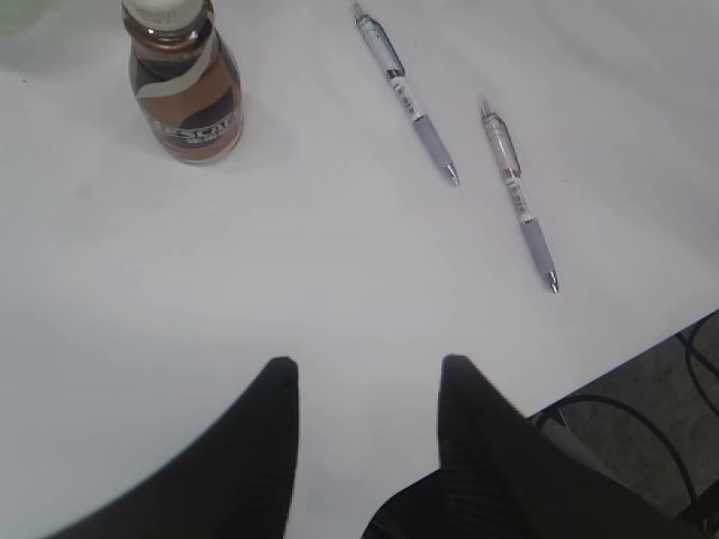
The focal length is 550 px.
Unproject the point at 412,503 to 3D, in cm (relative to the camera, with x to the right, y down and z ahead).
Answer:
(3.5, 16.7, 36.8)

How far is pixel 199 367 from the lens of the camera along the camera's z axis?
35.3 cm

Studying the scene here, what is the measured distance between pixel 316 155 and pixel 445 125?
9.9cm

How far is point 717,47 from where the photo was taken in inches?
18.17

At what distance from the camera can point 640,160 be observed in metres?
0.433

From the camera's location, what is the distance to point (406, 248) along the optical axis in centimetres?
38.9

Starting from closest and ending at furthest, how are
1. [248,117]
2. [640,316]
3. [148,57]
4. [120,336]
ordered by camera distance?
1. [148,57]
2. [120,336]
3. [248,117]
4. [640,316]

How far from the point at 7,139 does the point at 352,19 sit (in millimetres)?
244

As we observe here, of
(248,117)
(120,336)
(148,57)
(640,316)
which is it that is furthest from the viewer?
(640,316)

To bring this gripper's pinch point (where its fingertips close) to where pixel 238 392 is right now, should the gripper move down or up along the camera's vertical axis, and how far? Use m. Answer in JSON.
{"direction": "down", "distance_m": 0.059}

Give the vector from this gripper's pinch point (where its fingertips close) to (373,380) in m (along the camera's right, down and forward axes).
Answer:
(0.007, 0.055, 0.252)

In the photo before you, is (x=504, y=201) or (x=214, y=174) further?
(x=504, y=201)

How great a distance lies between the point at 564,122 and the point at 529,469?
396 mm

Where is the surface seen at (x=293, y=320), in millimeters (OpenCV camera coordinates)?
(-44, 46, 368)

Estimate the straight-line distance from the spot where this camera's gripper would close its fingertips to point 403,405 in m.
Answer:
0.265

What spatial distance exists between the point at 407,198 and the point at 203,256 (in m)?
0.146

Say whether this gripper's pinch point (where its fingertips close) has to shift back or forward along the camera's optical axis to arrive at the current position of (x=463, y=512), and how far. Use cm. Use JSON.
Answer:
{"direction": "back", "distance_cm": 2.1}

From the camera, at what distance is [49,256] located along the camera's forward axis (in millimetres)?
346

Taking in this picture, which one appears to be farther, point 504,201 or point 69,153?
point 504,201

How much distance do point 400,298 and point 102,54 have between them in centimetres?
25.7

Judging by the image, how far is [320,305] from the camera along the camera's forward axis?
373mm

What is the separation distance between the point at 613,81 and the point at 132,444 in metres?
0.433

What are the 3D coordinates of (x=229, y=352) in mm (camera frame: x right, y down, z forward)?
(-84, 65, 358)

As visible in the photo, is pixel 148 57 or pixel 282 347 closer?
pixel 148 57

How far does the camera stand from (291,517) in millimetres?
351

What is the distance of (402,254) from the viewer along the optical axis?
38.8 cm

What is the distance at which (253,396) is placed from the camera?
0.098m
